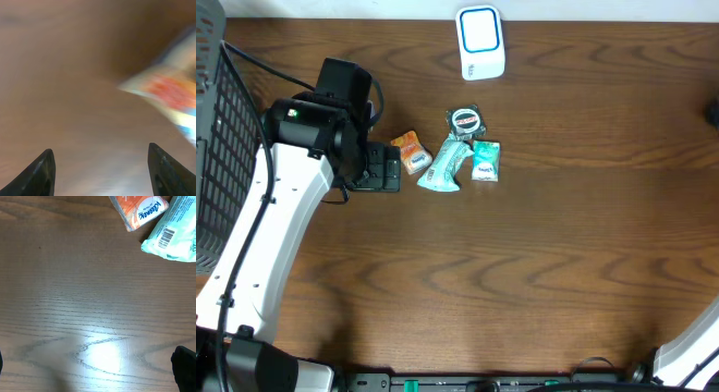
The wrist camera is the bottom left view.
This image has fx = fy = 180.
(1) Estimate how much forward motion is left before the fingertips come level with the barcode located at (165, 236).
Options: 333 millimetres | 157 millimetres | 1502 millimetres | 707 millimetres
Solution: 157 millimetres
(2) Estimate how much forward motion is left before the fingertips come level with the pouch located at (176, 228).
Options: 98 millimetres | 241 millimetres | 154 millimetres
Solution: 154 millimetres
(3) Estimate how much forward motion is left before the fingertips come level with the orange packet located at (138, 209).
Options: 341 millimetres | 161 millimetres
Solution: 161 millimetres
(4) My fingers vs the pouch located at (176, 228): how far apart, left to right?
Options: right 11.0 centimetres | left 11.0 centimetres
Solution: right 11.0 centimetres
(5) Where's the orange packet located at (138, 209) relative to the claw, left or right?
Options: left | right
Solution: right
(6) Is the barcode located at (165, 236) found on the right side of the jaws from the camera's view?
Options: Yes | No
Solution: Yes
